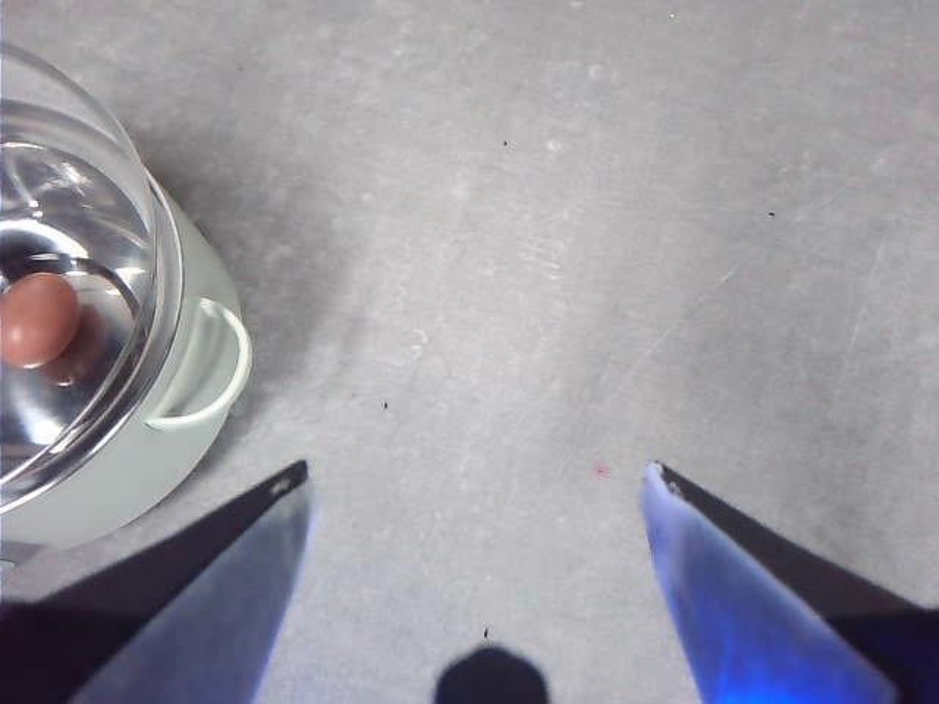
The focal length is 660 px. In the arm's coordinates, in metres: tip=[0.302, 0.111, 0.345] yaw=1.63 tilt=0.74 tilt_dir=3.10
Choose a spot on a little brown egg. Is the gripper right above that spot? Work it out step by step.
Little brown egg: at (37, 320)
Going straight down, the gripper lands at: (425, 565)
Error right in the image ~ -0.232 m
Error up in the image ~ 0.126 m
Image right, in the arm's axes = (cos(yaw), sin(yaw)) = (cos(1.63), sin(1.63)) = (-0.059, 0.998)
Image up, in the arm's axes = (-sin(yaw), cos(yaw)) = (-0.998, -0.059)
Move = error right * image right + error up * image up = -0.232 * (-0.059, 0.998) + 0.126 * (-0.998, -0.059) = (-0.112, -0.239) m
Target = tip + move = (0.302, 0.111) + (-0.112, -0.239) = (0.190, -0.128) m
Distance to move = sqrt((-0.112)**2 + (-0.239)**2) = 0.264 m
Lined up (within 0.02 m)? 0.264 >= 0.02, so no
